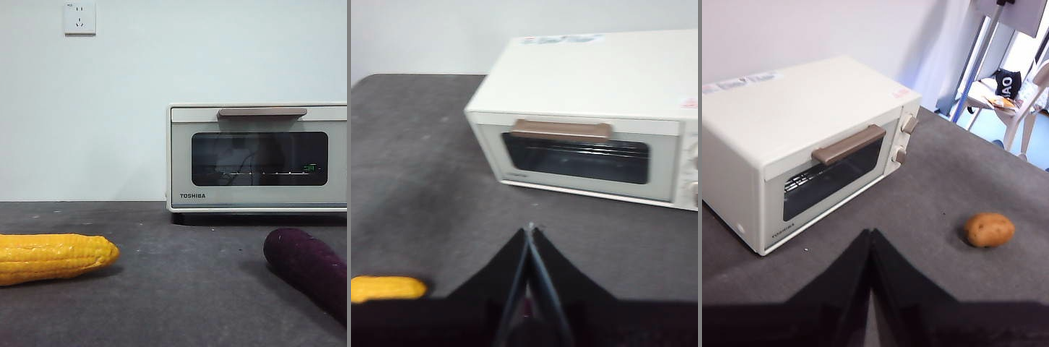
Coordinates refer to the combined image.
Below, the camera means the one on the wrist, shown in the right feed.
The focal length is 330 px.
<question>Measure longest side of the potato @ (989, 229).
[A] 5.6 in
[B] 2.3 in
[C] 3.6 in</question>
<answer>[C] 3.6 in</answer>
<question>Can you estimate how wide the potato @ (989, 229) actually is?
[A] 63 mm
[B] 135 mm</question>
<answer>[A] 63 mm</answer>
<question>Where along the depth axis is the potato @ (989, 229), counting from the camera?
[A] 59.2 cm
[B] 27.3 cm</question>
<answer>[A] 59.2 cm</answer>
